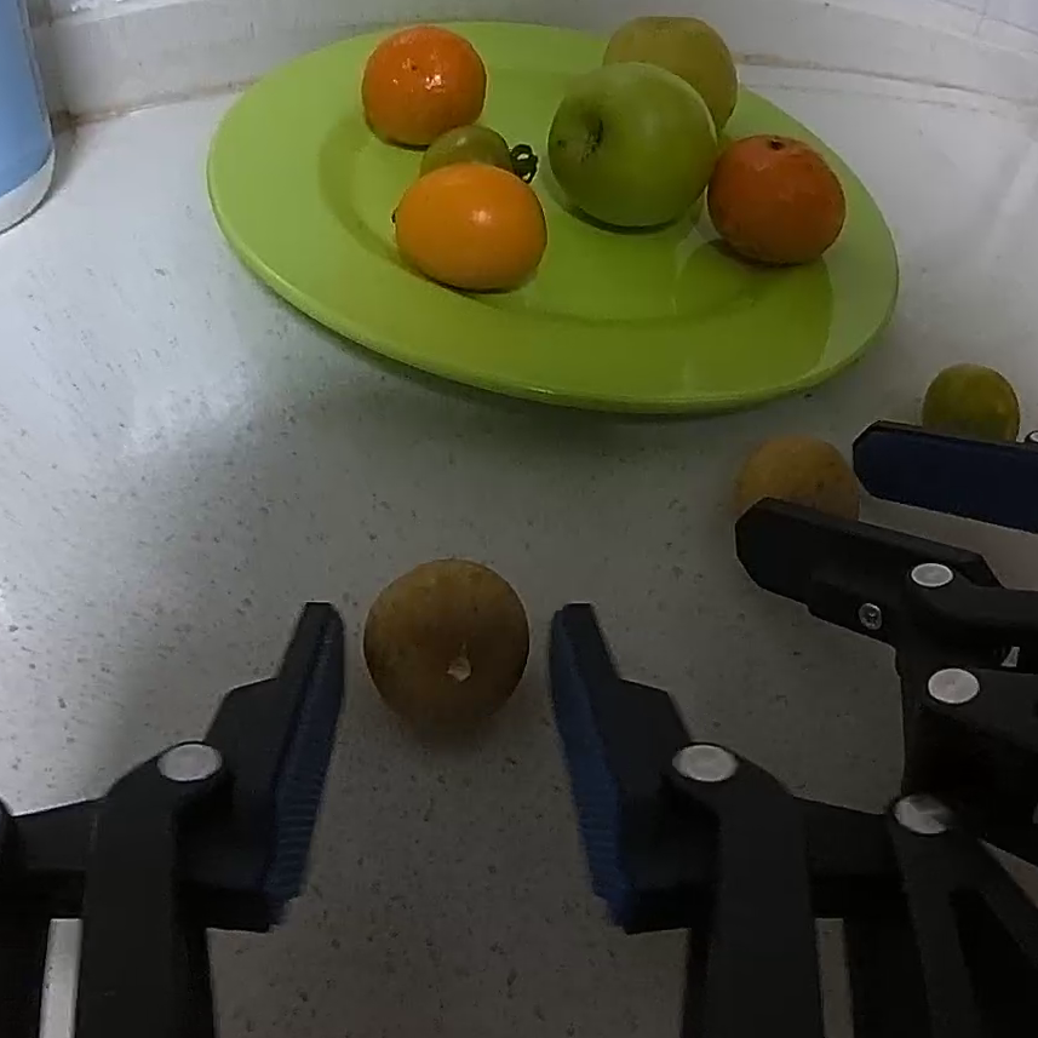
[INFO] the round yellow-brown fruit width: 1.1 inches.
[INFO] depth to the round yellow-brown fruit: 4.4 inches.
